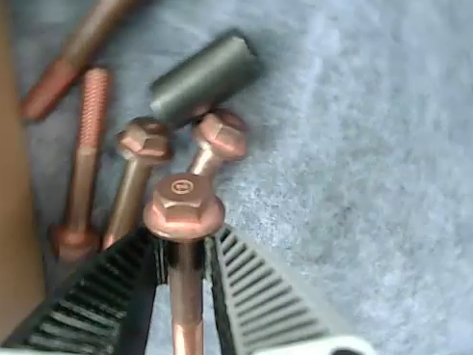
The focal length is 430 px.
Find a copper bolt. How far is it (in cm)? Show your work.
Pixel: (74, 239)
Edges: (74, 261), (86, 73)
Apparent span = √((86 − 74)² + (261 − 73)²) = 188 px
Real span ≈ 7.3 cm
Distance from the camera = focal length × real span ÷ apparent span = 430 × 7.3 ÷ 188 = 16.7 cm
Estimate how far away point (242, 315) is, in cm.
8.9
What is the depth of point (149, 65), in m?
0.151
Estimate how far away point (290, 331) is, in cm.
8.4
